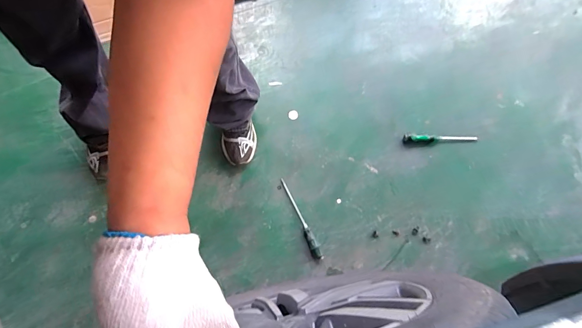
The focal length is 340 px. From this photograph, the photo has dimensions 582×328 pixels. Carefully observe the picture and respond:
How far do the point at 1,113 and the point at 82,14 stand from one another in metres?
0.64

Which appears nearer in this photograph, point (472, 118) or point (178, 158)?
point (178, 158)

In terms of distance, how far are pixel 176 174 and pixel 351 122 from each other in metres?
0.99

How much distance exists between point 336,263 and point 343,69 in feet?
2.21

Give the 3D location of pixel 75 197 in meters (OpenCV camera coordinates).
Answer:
(-0.665, 0.100, 1.028)

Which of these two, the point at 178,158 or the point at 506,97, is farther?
the point at 506,97

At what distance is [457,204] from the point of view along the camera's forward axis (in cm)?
113.1

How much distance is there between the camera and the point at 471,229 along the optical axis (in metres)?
1.10

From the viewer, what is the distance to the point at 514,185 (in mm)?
1151

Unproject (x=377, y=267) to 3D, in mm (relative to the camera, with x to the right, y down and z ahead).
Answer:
(261, 310, 1038)

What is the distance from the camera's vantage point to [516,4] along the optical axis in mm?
1306

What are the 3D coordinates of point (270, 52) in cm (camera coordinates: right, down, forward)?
(-7.4, -40.2, 119.4)

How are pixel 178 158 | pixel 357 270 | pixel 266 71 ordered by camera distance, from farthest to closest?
pixel 266 71 → pixel 357 270 → pixel 178 158

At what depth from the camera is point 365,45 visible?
124.7cm

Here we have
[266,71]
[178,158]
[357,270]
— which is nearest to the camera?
[178,158]

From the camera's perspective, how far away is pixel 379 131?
117.1 centimetres

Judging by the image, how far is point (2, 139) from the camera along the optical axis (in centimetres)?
104.5

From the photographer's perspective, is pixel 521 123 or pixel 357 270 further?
pixel 521 123

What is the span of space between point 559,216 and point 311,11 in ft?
3.62

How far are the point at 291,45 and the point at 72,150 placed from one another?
2.677ft

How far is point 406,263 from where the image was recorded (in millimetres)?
1052

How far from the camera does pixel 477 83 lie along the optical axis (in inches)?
47.79

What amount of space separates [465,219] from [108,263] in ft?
3.73
